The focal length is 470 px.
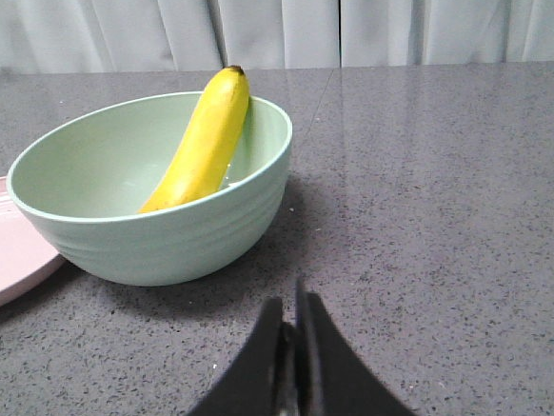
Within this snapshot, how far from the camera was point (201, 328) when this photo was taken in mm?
316

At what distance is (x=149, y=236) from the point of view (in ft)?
0.895

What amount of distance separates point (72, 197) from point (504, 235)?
341 mm

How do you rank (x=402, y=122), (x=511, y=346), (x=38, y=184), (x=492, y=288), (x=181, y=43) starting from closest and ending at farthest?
(x=511, y=346)
(x=492, y=288)
(x=38, y=184)
(x=402, y=122)
(x=181, y=43)

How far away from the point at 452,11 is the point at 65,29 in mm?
631

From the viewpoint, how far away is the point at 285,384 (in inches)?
3.26

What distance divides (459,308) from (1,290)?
0.306 metres

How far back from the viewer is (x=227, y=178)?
428mm

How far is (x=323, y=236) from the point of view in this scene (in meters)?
0.387

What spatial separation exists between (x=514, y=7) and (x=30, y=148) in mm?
632

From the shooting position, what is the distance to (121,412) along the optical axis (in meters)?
0.270

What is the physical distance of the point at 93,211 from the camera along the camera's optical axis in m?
0.391

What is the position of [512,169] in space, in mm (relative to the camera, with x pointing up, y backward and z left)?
(36, -441, -222)

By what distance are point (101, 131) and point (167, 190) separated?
9.0 centimetres

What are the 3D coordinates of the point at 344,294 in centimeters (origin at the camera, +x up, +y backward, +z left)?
(-6.1, -32.8, -4.7)

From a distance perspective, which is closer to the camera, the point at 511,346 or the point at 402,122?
the point at 511,346

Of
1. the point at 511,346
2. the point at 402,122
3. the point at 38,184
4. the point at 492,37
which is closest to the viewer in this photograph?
the point at 511,346

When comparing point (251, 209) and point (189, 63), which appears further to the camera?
point (189, 63)

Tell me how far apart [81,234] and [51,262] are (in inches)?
3.84

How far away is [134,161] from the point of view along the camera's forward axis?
0.426 m

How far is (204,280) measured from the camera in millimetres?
356

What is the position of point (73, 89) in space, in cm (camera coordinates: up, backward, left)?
(19.7, -78.5, 33.6)

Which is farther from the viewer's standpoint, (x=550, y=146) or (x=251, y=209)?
(x=550, y=146)
